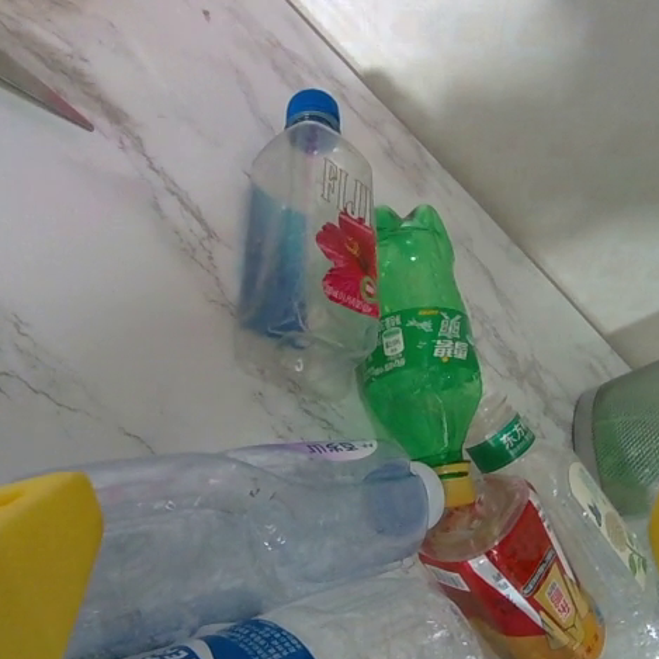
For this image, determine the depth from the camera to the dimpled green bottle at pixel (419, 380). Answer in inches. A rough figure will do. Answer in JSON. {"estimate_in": 10}
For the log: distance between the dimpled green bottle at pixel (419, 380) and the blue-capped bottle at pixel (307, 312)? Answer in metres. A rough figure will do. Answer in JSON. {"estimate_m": 0.07}
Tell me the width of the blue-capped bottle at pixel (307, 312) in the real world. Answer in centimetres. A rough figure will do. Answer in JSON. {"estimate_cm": 6}
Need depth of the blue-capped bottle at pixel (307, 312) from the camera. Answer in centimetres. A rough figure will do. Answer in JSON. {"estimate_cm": 22}
